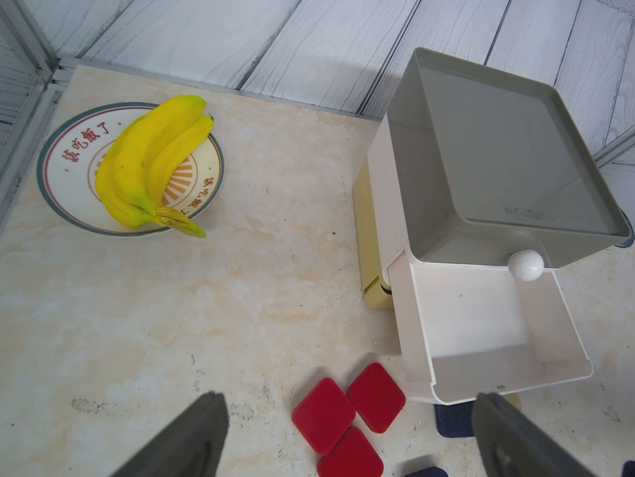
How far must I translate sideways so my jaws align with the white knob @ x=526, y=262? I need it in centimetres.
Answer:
For the white knob @ x=526, y=262: 16.6cm to the right.
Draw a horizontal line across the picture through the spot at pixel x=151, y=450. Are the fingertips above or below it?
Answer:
In the picture, the fingertips are above the spot at pixel x=151, y=450.
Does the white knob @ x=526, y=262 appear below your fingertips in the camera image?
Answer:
No.
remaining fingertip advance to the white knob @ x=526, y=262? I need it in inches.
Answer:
The white knob @ x=526, y=262 is 6.0in ahead.
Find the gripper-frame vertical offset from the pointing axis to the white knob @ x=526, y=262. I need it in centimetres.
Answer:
The up/down offset of the white knob @ x=526, y=262 from the tool axis, in the gripper's frame, is 3.9cm down.
